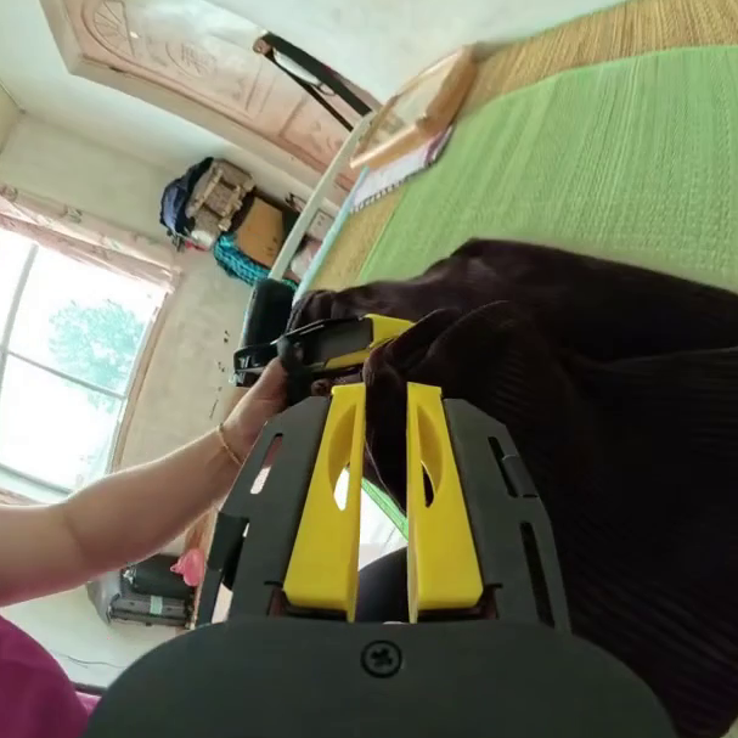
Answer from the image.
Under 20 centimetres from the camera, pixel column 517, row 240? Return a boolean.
false
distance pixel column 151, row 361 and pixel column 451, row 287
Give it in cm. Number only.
392.8
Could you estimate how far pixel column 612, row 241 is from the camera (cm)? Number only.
35.0
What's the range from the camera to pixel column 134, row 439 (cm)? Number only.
349.7
